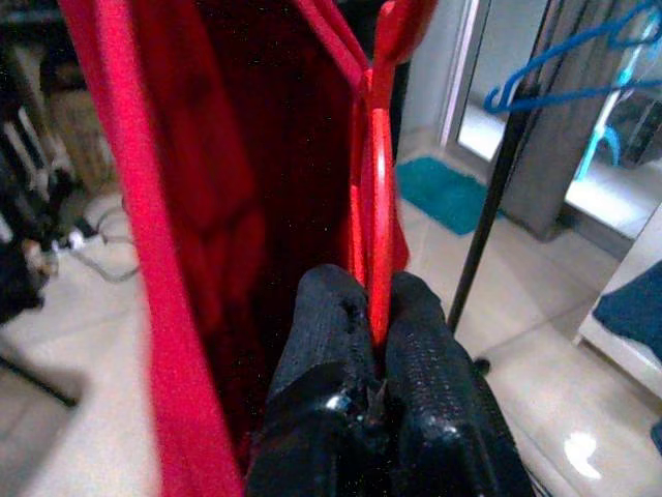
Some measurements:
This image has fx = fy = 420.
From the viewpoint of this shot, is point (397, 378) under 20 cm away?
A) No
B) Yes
B) Yes
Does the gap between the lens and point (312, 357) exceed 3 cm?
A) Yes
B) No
A) Yes
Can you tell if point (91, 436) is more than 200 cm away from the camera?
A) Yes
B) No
B) No
